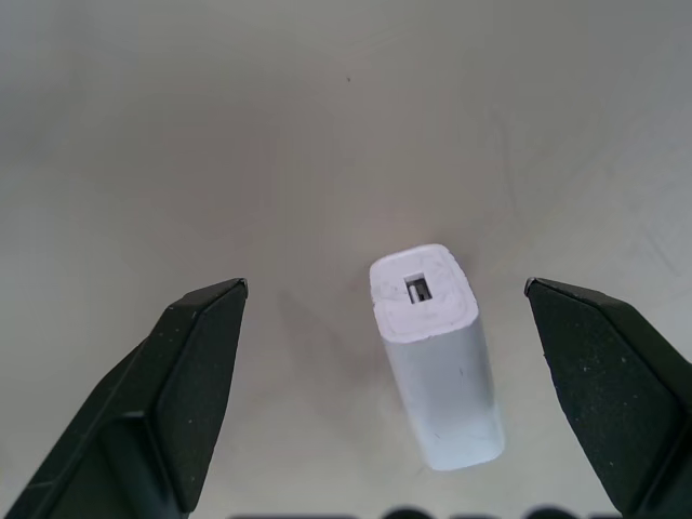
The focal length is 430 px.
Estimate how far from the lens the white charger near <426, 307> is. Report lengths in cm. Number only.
9.6
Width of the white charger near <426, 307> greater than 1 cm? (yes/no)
yes
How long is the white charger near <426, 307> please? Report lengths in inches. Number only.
2.2
